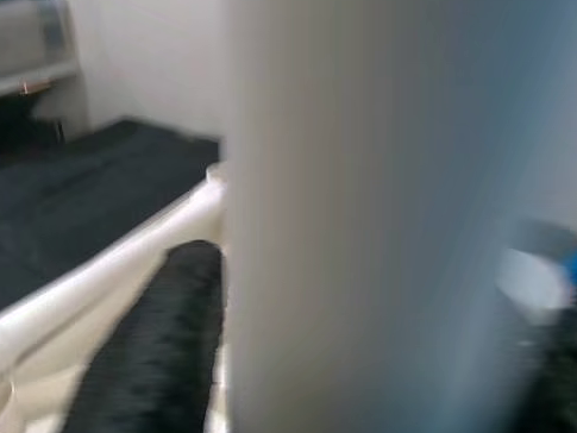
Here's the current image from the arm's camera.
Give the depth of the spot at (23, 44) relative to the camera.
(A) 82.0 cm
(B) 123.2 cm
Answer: (A)
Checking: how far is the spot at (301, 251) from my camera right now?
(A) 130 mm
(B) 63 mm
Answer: (B)
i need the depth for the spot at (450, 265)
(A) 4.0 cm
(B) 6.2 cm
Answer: (B)
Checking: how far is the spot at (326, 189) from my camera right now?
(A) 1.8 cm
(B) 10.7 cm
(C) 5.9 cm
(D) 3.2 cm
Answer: (C)
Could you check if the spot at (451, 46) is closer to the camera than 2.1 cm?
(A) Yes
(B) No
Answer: (B)
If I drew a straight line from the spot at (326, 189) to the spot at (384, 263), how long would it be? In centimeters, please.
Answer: 1.2 cm.
